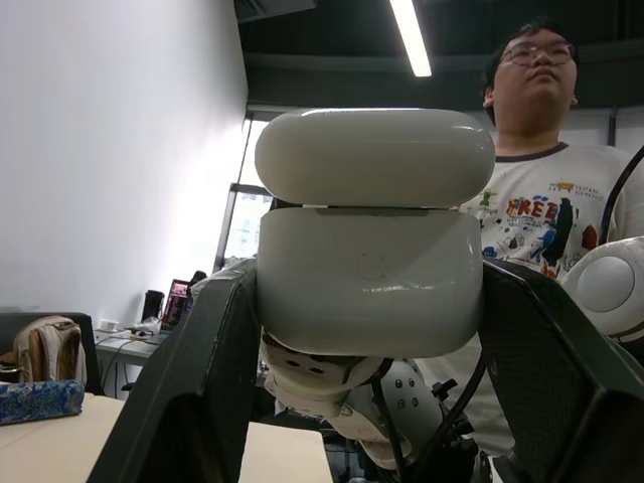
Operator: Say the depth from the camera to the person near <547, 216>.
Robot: The person near <547, 216> sits about 70.9 cm away.
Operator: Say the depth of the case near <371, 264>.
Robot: The case near <371, 264> sits about 8.8 cm away.
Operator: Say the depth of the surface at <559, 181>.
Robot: The surface at <559, 181> sits about 72.9 cm away.
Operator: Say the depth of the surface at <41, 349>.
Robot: The surface at <41, 349> sits about 106.9 cm away.
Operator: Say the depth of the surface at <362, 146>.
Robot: The surface at <362, 146> sits about 8.1 cm away.
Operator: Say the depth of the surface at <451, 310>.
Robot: The surface at <451, 310> sits about 8.2 cm away.
